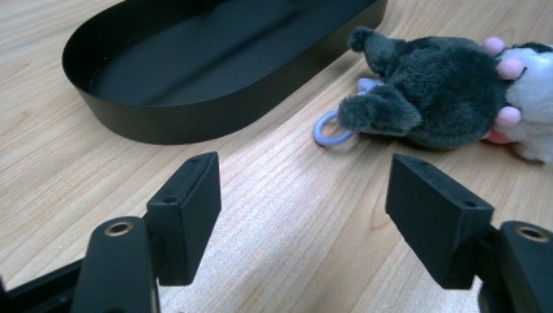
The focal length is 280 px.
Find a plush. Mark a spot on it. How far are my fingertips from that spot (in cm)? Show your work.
Where the fingertips would meet: pixel (300, 175), depth: about 11.4 cm
Plush: pixel (434, 103), depth: about 13.9 cm
Forward = object depth - fingertip depth = 13.9 - 11.4 = 2.5 cm
Right of the fingertips: about 6.9 cm
Down from the fingertips: about -3.4 cm
Total distance = sqrt(forward^2 + right^2 + down^2) = sqrt(2.5^2 + 6.9^2 + (-3.4)^2) = 8.1 cm
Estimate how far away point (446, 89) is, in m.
0.138
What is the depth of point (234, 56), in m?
0.224
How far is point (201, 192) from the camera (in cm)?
8.0
